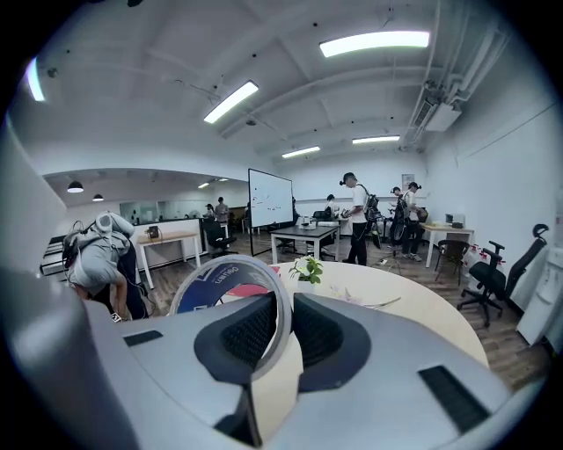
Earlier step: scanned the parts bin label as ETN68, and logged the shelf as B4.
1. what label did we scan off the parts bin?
The parts bin label was scanned as ETN68.
2. From the viewpoint of this shot, is pixel (265, 167) under 8.7 feet away?
no
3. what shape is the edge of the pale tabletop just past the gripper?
The tabletop has a rounded, curved edge.
4. Is distance camera to the spot near (230, 286) smaller than 1 foot?
yes
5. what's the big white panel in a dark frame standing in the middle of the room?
A whiteboard
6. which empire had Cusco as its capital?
The Inca Empire
7. If you stretched a string from pixel (205, 148) straight to the spot near (230, 286), how long would it be?
13.8 feet
8. From the camera, how far is pixel (280, 192)?
8.3 feet
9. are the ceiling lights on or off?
The ceiling lights are on.
